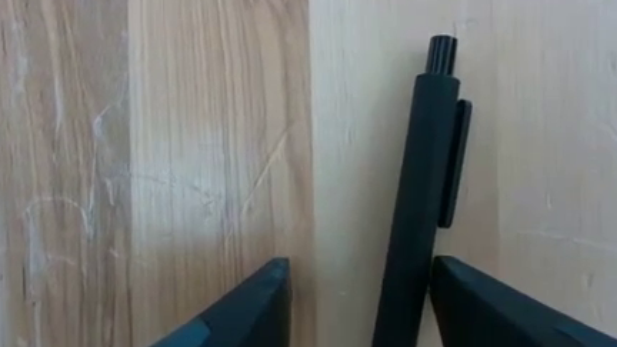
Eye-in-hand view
- range to the short black pen at column 412, row 244: 9.8 centimetres
- distance the short black pen at column 412, row 244 to the surface at column 503, row 26: 5.6 centimetres
- the surface at column 24, row 299 ↔ the surface at column 50, row 299 distance: 0.6 centimetres
- the surface at column 173, row 109 distance from lens: 10.9 centimetres
